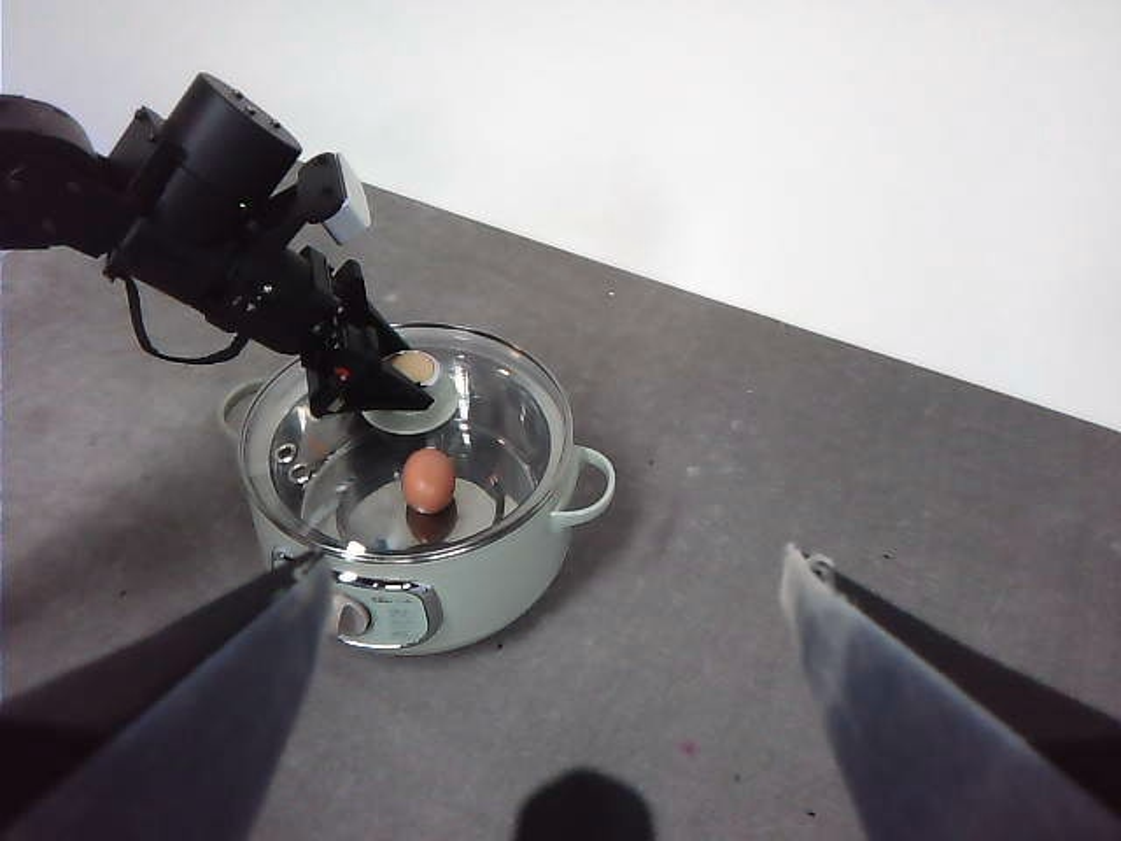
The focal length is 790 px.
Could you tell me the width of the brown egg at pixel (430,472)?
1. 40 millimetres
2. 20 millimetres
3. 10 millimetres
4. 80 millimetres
1. 40 millimetres
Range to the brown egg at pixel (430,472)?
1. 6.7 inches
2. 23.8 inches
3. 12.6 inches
2. 23.8 inches
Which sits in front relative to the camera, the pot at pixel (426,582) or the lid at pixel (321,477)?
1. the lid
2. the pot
2. the pot
